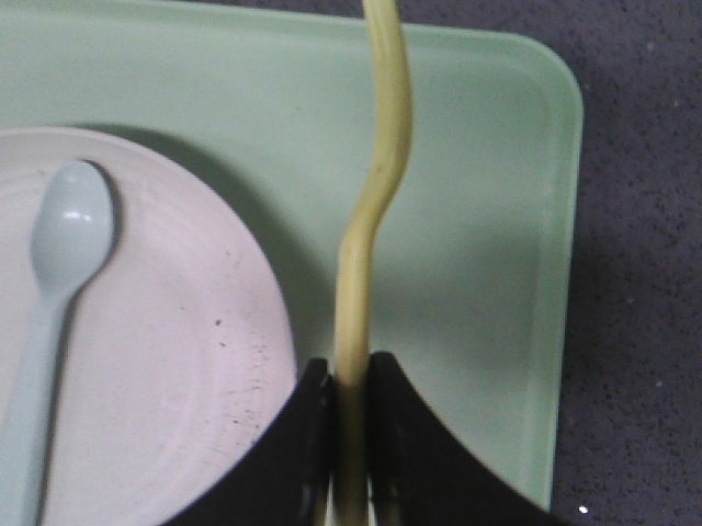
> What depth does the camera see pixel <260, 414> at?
Around 8.4 inches.
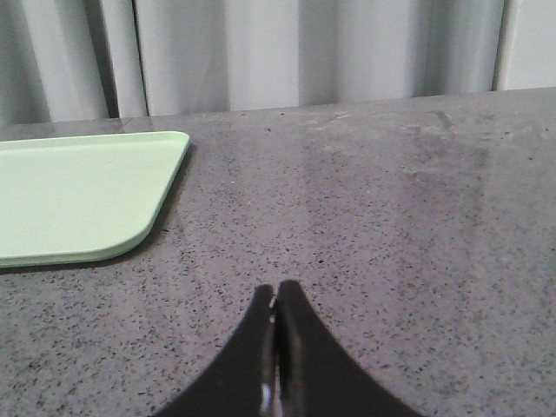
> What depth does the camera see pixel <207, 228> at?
Around 12.9 inches.
